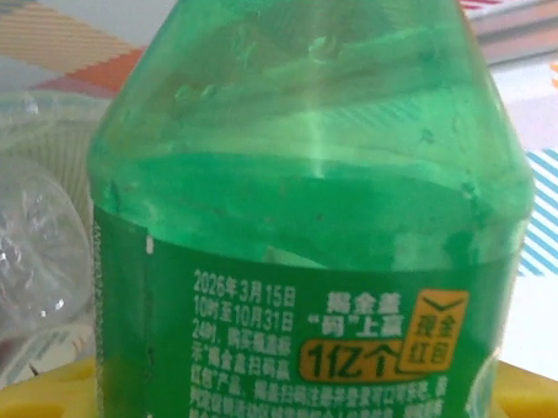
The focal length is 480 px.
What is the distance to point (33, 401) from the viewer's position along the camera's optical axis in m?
0.070

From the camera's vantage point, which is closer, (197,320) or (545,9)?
(197,320)

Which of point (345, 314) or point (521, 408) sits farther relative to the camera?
point (521, 408)

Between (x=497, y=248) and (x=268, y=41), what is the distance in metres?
0.036

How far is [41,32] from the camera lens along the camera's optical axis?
31.9 centimetres

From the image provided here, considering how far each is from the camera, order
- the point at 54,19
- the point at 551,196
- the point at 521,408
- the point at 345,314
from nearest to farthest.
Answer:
the point at 345,314, the point at 521,408, the point at 54,19, the point at 551,196

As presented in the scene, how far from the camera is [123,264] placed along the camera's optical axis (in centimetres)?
5.7

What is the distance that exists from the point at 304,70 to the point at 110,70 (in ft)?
1.248

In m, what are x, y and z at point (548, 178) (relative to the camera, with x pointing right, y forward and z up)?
(0.190, 0.341, 0.021)

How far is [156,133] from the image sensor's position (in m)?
0.057

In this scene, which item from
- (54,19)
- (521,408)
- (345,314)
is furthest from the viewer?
(54,19)

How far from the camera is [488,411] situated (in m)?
0.066

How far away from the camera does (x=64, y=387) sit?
7.4 cm

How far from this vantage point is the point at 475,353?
0.058m

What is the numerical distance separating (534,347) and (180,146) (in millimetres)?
358

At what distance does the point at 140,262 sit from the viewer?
5.5cm

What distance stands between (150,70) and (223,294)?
0.032 metres

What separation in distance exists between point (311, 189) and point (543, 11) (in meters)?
0.339

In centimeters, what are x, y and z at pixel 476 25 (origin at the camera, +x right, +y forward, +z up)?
(13.9, 33.6, 12.9)

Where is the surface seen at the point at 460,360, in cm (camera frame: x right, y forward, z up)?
(2.1, 5.6, -1.8)

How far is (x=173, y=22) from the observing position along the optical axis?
67 mm

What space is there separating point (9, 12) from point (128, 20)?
0.234ft

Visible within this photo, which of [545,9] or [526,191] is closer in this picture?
[526,191]
